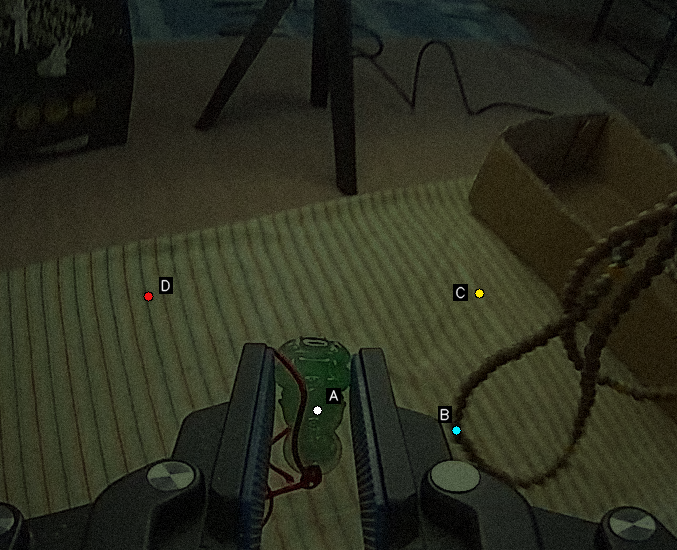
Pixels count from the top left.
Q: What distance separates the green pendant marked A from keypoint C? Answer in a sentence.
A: Keypoint C lies at a distance from the green pendant marked A of about 257 mm.
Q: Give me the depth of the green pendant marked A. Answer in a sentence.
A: Relative to the camera, the green pendant marked A sits at a depth of 120 mm.
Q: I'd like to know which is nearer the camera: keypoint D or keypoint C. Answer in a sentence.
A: Of keypoint D and keypoint C, the lower depth value goes to keypoint D.
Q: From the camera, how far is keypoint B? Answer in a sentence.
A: Relative to the camera, keypoint B sits at a depth of 285 mm.
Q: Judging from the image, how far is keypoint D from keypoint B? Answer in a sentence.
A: Between keypoint D and keypoint B, the distance is 176 mm.
